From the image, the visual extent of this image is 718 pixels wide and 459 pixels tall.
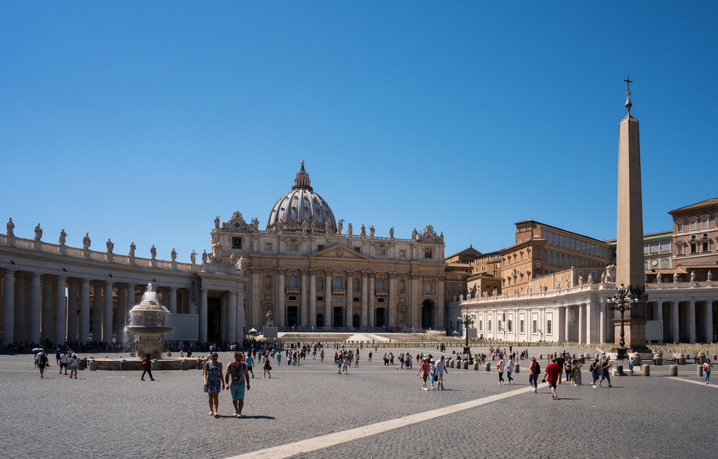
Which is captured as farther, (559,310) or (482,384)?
(559,310)

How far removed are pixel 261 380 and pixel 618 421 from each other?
1368cm

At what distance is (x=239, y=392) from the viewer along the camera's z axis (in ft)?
42.4

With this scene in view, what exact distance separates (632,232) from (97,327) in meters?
37.2

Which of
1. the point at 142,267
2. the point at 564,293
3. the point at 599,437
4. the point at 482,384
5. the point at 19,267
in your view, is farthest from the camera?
the point at 564,293

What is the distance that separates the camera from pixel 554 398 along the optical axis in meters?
17.5

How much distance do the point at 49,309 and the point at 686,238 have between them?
6137 cm

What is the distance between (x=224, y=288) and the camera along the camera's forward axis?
55438mm

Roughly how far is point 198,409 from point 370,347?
155ft

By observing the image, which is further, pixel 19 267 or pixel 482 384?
pixel 19 267

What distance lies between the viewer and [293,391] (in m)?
19.3

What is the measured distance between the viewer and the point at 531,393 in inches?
755

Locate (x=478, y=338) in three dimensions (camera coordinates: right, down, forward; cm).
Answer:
(1391, 1269, 7888)

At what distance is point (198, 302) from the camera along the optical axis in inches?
2108

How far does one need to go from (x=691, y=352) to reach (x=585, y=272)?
26.9m

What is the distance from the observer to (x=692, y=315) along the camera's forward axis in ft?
188

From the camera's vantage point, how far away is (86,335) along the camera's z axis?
45.8 metres

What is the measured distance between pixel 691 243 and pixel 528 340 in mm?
19963

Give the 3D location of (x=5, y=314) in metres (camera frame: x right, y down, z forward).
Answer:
(-19.48, 4.69, 37.31)

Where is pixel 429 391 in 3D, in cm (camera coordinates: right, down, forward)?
(205, 470, 1972)

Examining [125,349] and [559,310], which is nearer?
[125,349]

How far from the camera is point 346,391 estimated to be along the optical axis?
19531 millimetres

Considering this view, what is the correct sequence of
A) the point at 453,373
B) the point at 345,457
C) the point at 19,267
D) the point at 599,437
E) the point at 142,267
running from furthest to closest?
the point at 142,267 > the point at 19,267 > the point at 453,373 > the point at 599,437 > the point at 345,457
